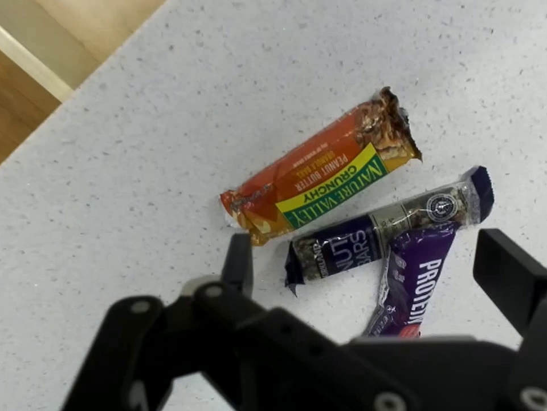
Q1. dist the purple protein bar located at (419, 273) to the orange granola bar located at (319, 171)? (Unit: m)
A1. roughly 0.099 meters

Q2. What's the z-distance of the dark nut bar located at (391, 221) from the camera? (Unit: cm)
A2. roughly 27.8 centimeters

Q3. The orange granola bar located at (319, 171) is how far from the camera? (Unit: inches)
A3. roughly 9.5 inches

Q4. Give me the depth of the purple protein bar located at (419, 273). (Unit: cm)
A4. roughly 27.2 centimeters

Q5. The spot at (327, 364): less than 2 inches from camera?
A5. no

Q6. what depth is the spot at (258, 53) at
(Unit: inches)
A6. roughly 9.0 inches

